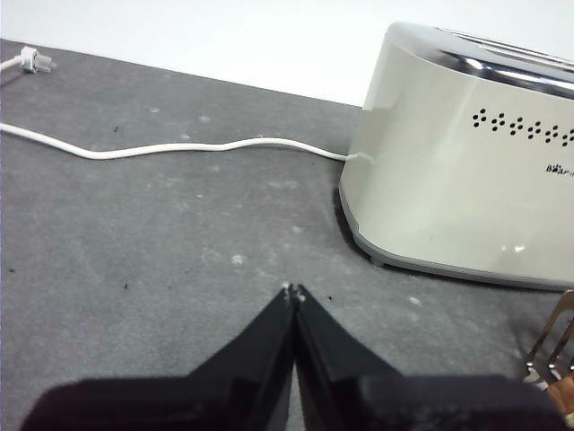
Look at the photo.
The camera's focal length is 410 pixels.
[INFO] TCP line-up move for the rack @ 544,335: Right 189mm, then down 121mm
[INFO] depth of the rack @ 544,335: 308mm
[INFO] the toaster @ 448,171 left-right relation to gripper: Right
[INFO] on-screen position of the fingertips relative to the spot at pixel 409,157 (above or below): Below
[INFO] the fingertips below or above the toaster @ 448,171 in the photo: Below
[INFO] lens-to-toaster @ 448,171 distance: 298mm
